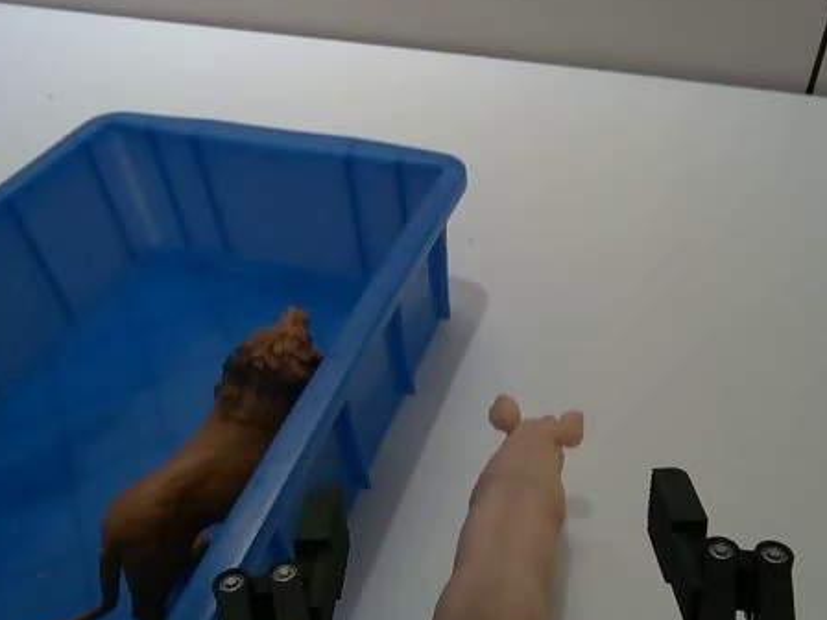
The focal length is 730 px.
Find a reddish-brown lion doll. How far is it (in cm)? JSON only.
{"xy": [218, 464], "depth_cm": 21.3}
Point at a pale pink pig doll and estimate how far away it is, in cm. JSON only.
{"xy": [515, 506], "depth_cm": 20.4}
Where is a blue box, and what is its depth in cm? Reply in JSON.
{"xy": [65, 257], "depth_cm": 31.5}
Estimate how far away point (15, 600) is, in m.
0.234
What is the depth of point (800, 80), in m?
0.494
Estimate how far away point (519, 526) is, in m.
0.198
